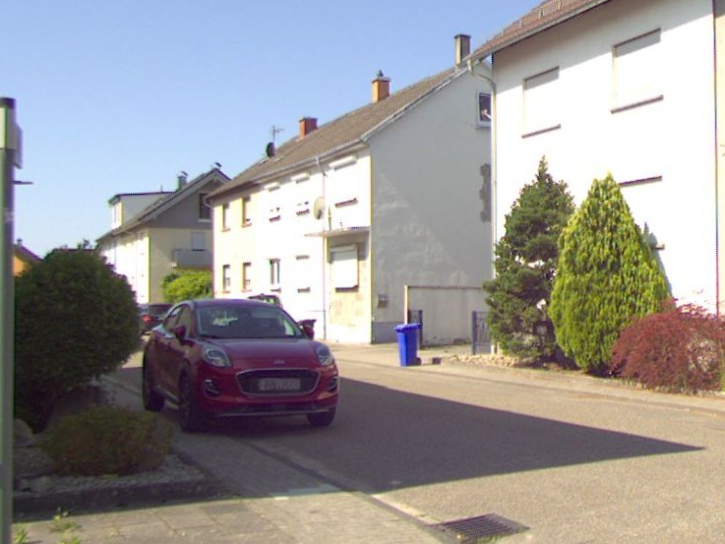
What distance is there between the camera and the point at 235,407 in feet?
37.0

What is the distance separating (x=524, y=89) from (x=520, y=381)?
8.07 m

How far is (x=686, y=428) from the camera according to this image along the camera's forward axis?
34.3 feet

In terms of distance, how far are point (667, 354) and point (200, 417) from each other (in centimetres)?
730

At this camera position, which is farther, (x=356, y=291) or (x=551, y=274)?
(x=356, y=291)

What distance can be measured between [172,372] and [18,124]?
30.4 feet

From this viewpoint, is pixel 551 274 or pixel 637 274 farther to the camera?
pixel 551 274

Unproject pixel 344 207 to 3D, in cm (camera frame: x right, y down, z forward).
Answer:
(-53, -211, 3364)

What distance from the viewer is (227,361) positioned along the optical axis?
11667 mm

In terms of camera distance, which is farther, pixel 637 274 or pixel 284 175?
pixel 284 175

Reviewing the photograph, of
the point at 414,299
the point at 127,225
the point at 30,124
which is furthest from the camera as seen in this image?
the point at 127,225

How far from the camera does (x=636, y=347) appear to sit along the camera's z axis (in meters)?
15.3

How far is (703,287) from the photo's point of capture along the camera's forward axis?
1678 cm

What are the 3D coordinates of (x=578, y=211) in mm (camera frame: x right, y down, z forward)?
(4026, -1101, 17831)

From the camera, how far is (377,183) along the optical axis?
3163 cm

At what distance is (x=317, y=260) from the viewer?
3607 cm

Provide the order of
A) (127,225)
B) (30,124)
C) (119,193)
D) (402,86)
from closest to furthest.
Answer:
(30,124) → (402,86) → (127,225) → (119,193)

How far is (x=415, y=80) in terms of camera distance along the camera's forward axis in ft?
124

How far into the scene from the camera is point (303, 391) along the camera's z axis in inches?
454

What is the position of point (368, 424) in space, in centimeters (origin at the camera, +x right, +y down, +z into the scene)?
(9, 176, 1185)

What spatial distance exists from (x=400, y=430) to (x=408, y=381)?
6368 mm

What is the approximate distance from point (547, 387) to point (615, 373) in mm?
1330

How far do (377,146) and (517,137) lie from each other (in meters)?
9.44
